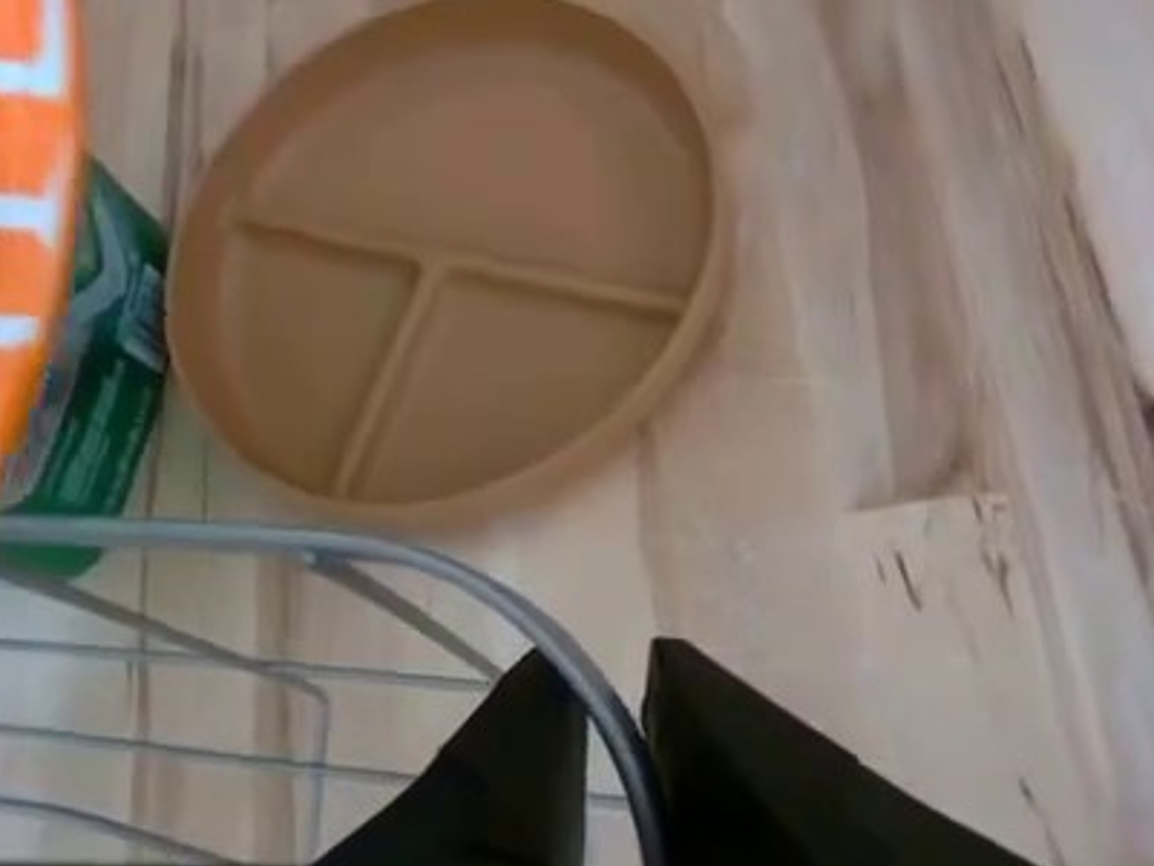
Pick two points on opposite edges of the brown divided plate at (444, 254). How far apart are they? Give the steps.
Physical size ≈ 17.4 cm
Opposite edges: (176, 253), (715, 253)
Apparent size = 715 - 176 = 539 px
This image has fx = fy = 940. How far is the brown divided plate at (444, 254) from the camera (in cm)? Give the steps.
Depth = focal length × physical size / apparent size = 940 × 17.4 / 539 = 30.3 cm
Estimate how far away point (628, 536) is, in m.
0.257
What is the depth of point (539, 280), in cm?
28.2
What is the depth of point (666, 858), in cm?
8.6
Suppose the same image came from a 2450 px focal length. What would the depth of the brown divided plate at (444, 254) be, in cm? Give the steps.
Depth = focal length × physical size / apparent size = 2450 × 17.4 / 539 = 79.1 cm
